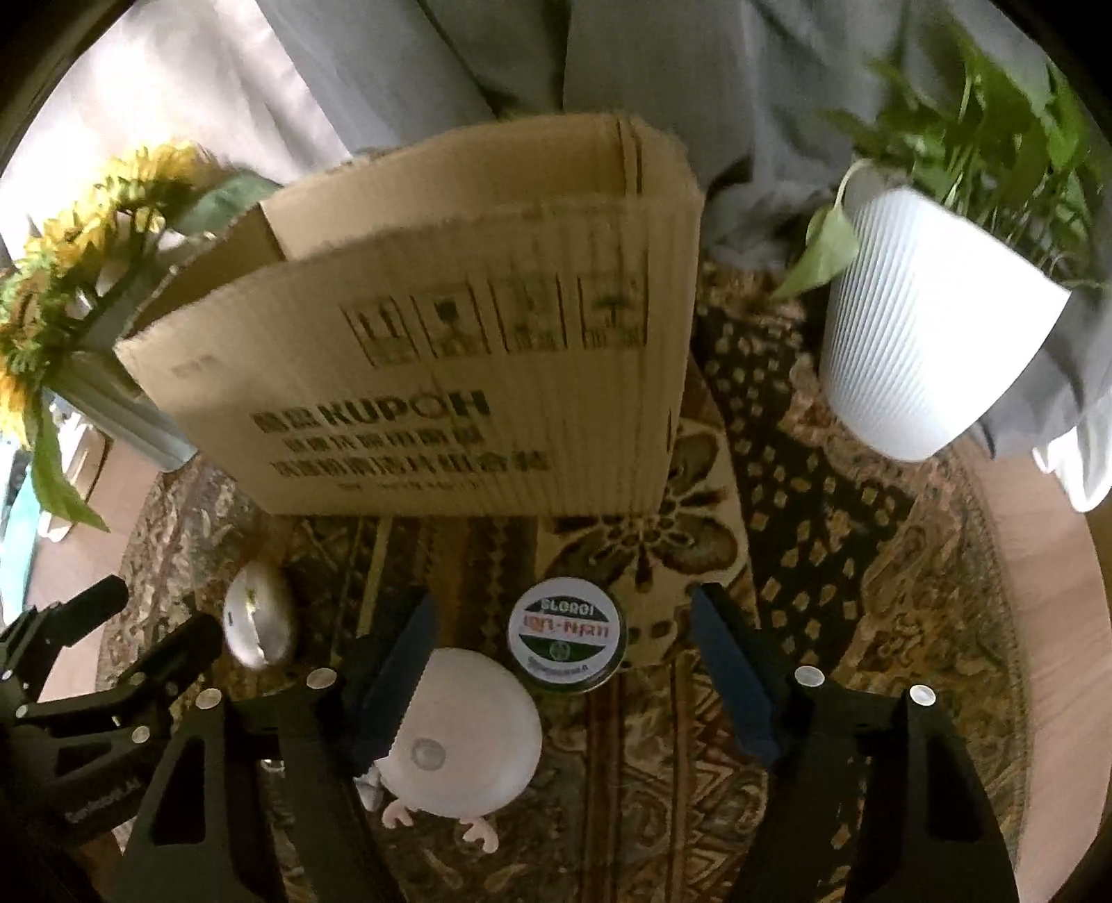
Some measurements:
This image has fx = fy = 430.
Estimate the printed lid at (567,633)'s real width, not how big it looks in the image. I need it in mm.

45mm

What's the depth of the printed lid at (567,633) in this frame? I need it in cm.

15.9cm

